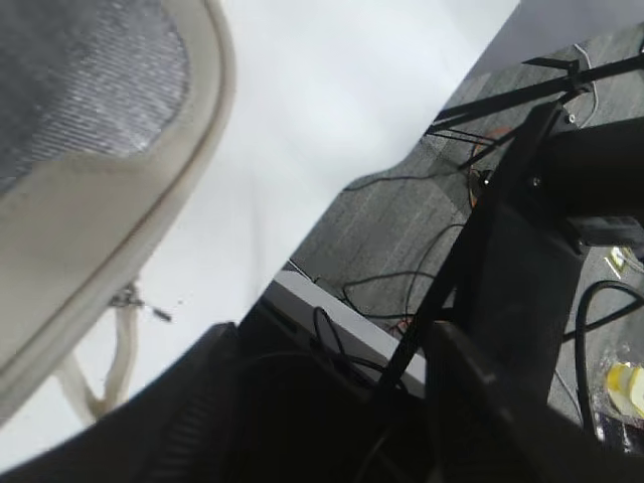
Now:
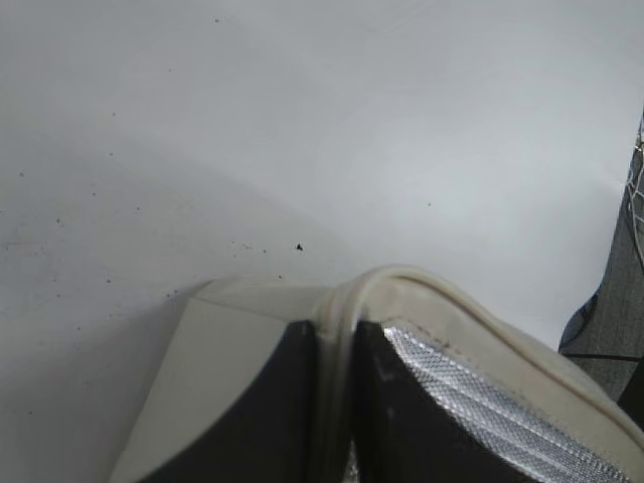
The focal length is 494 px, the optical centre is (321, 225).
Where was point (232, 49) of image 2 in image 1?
out of view
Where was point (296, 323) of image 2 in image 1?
on the gripper
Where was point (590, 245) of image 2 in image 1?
[398, 118]
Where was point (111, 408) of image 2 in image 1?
out of view
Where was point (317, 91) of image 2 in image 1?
out of view
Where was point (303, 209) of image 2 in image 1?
out of view
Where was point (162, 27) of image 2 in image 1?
out of view
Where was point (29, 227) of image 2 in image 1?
out of view
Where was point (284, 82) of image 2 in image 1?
out of view
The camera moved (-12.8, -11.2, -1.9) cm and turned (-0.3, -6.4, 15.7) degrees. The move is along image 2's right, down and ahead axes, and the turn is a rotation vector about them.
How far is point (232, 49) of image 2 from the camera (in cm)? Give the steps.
Match in image 1: out of view, so can't triangulate
Depth by eye: about 27.2 cm
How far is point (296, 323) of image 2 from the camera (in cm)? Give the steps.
Match in image 1: it moves with the camera, so can't triangulate
Depth by eye: about 11.6 cm
